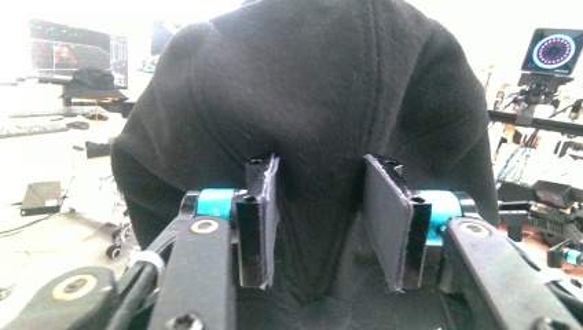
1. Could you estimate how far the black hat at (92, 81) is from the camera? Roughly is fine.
1380mm
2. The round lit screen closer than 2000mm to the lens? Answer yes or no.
yes
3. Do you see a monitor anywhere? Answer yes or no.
yes
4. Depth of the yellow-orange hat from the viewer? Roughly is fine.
not in frame
